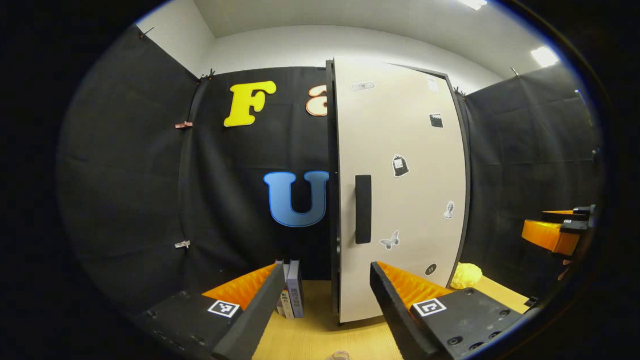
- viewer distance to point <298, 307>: 483 mm
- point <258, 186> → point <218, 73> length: 928 mm
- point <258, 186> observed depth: 829 mm
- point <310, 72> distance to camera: 925 mm
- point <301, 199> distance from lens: 825 mm
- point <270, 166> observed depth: 836 mm
